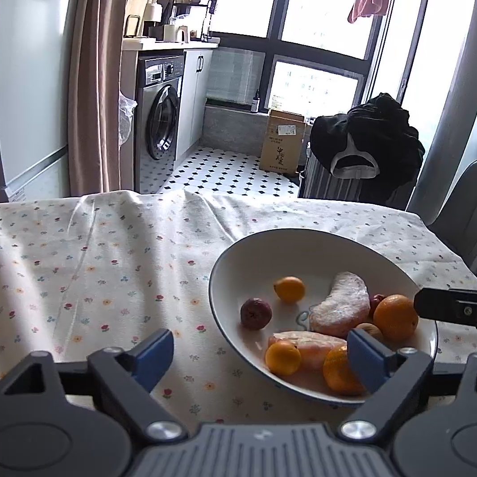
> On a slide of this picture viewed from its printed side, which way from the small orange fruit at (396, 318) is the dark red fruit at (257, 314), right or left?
left
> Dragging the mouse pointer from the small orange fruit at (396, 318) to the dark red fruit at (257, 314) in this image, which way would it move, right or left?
left
